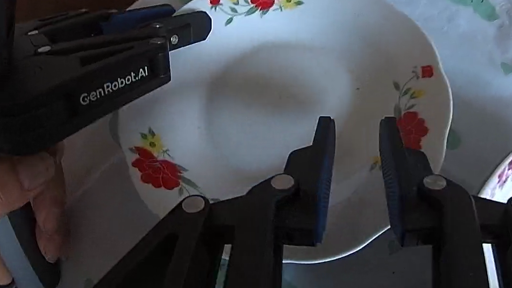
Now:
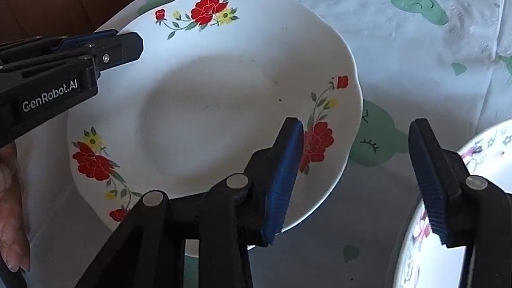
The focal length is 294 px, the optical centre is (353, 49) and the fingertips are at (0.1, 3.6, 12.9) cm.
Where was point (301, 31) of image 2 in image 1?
[375, 18]
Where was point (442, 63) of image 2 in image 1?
[492, 62]
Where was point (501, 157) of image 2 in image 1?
out of view
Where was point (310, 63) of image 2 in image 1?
[387, 51]
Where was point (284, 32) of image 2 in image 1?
[357, 19]
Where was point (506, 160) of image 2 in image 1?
out of view
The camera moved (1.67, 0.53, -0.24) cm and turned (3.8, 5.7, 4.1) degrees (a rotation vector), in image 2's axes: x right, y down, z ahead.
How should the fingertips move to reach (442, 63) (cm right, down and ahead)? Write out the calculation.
In image 1: (492, 62)
Lens distortion: too large to triangulate
Depth by eye ≈ 20.5 cm
Right of the camera ≈ 6.4 cm
Down from the camera ≈ 1.0 cm
Offset = (right, down, depth) - fingertips = (6.4, 1.0, 20.5) - (0.1, 3.6, 12.9) = (6.3, -2.6, 7.6) cm
Would closing now pinch that exact spot? no
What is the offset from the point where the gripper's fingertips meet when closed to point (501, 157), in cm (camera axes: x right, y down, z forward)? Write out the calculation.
In image 1: out of view, so can't triangulate
Depth by eye ≈ 12.9 cm
Right of the camera ≈ 7.5 cm
Down from the camera ≈ 5.5 cm
Offset = (right, down, depth) - fingertips = (7.5, 5.5, 12.9) - (0.1, 3.6, 12.9) = (7.4, 1.9, 0.0) cm
Would closing now pinch that exact spot? no
